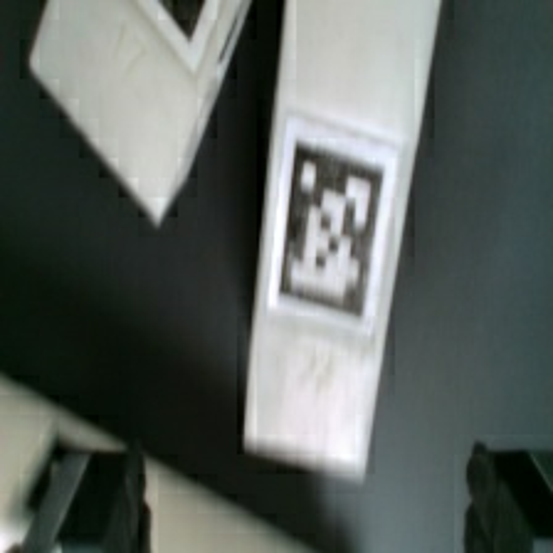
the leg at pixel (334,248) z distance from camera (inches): 3.3
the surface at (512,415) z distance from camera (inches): 5.0
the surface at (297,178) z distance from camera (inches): 3.2
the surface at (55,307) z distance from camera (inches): 4.6
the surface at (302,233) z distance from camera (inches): 3.3
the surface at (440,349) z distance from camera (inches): 4.9
